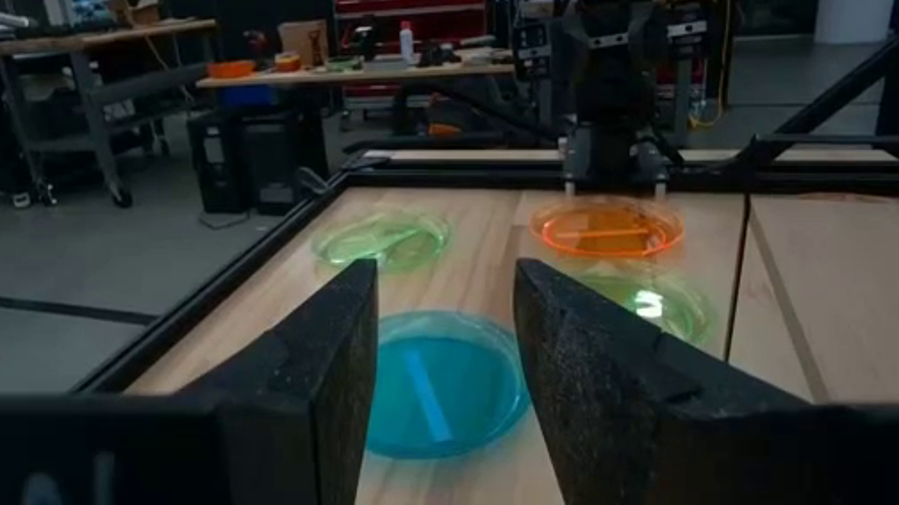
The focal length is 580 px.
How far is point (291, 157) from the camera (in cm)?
319.4
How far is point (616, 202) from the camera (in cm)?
69.4
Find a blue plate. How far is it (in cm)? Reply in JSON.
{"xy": [453, 398], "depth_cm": 39.7}
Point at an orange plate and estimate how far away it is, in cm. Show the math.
Pixel: (603, 227)
Endpoints: (530, 227), (682, 227)
Span in pixels = 682 − 530 = 152 px
True span ≈ 15.8 cm
Depth = focal length × true span / span in pixels = 580 × 15.8 / 152 = 60.3 cm
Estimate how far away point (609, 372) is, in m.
0.07
